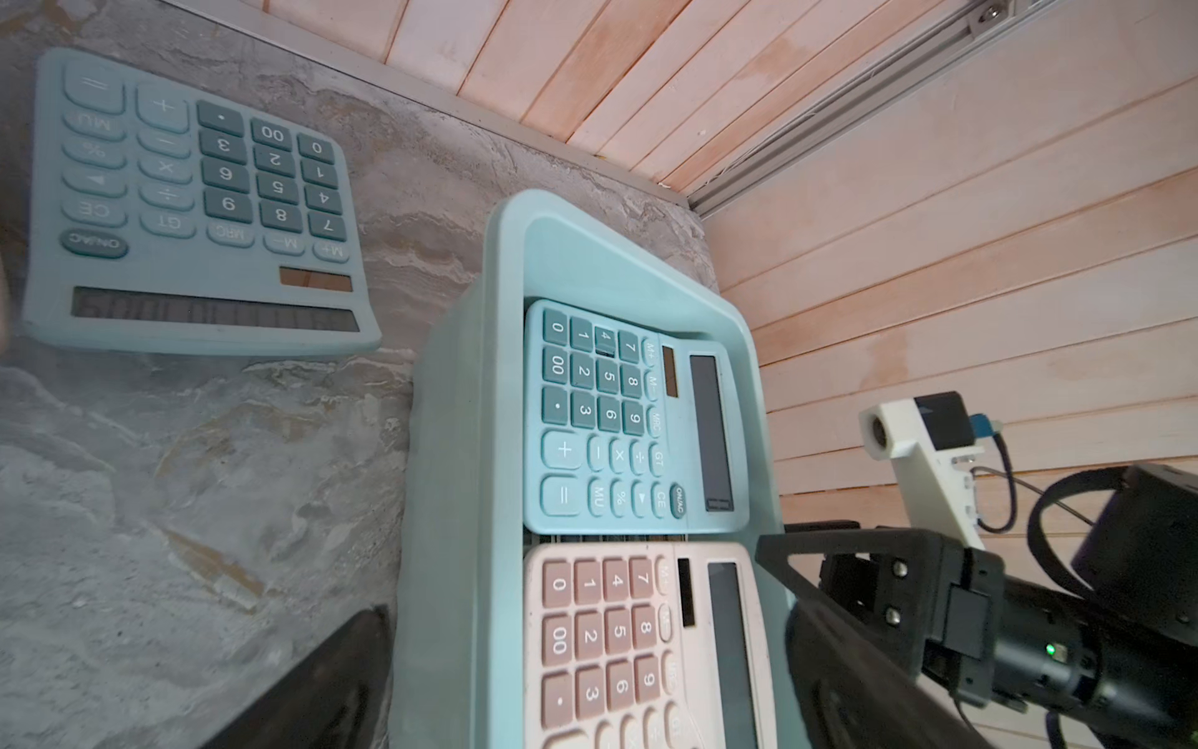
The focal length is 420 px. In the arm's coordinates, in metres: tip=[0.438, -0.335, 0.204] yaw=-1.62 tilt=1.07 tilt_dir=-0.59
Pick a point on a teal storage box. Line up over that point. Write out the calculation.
Teal storage box: at (555, 256)
Spot straight below the gripper: (348, 589)
Offset right in the image ≈ 0.027 m
Offset up in the image ≈ 0.137 m
Image right, in the arm's axes = (cos(yaw), sin(yaw)) = (cos(-1.62), sin(-1.62)) = (-0.049, -0.999)
Image up, in the arm's axes = (-sin(yaw), cos(yaw)) = (0.999, -0.049)
Move = offset right × image right + offset up × image up = 0.027 × (-0.049, -0.999) + 0.137 × (0.999, -0.049) = (0.136, -0.034) m
New position = tip + move = (0.438, -0.335) + (0.136, -0.034) = (0.574, -0.369) m
Length of the move = √(0.136² + (-0.034)²) = 0.140 m
Lined up before the move (within 0.02 m)? 0.140 ≥ 0.02, so no
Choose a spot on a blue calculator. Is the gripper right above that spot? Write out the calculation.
Blue calculator: at (634, 432)
Spot straight below the gripper: (348, 589)
Offset right in the image ≈ 0.098 m
Offset up in the image ≈ 0.073 m
Image right, in the arm's axes = (cos(yaw), sin(yaw)) = (cos(-1.62), sin(-1.62)) = (-0.049, -0.999)
Image up, in the arm's axes = (-sin(yaw), cos(yaw)) = (0.999, -0.049)
Move = offset right × image right + offset up × image up = 0.098 × (-0.049, -0.999) + 0.073 × (0.999, -0.049) = (0.068, -0.101) m
New position = tip + move = (0.438, -0.335) + (0.068, -0.101) = (0.506, -0.436) m
Length of the move = √(0.068² + (-0.101)²) = 0.122 m
Lined up (within 0.02 m)? 0.122 ≥ 0.02, so no
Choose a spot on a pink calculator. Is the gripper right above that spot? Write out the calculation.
Pink calculator: at (646, 659)
Spot straight below the gripper: (348, 589)
Offset right in the image ≈ 0.091 m
Offset up in the image ≈ -0.026 m
Image right, in the arm's axes = (cos(yaw), sin(yaw)) = (cos(-1.62), sin(-1.62)) = (-0.049, -0.999)
Image up, in the arm's axes = (-sin(yaw), cos(yaw)) = (0.999, -0.049)
Move = offset right × image right + offset up × image up = 0.091 × (-0.049, -0.999) + (-0.026) × (0.999, -0.049) = (-0.030, -0.090) m
New position = tip + move = (0.438, -0.335) + (-0.030, -0.090) = (0.408, -0.425) m
Length of the move = √((-0.030)² + (-0.090)²) = 0.095 m
Lined up (within 0.02 m)? 0.095 ≥ 0.02, so no
